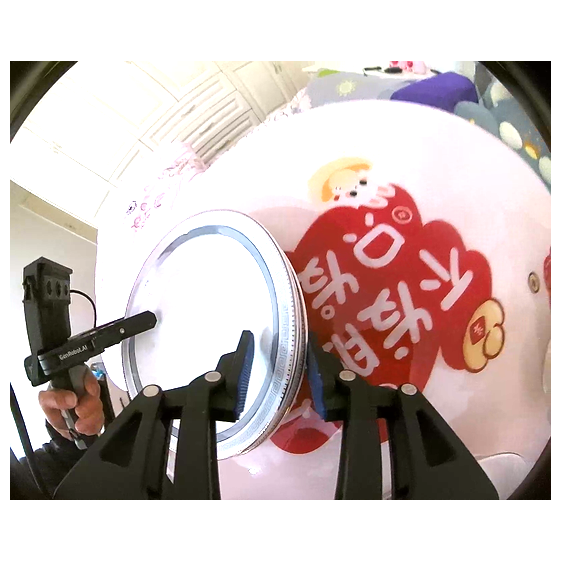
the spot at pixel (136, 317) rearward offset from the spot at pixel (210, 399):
10.5 cm
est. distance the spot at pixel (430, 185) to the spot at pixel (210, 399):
20.3 cm
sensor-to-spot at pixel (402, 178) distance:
13.5 cm
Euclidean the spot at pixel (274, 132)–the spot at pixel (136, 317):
28.2 cm
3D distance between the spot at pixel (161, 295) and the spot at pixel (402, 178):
25.0 cm
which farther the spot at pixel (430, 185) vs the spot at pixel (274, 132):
the spot at pixel (274, 132)
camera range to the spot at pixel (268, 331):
12.5 cm
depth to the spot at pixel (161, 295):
19.0 cm
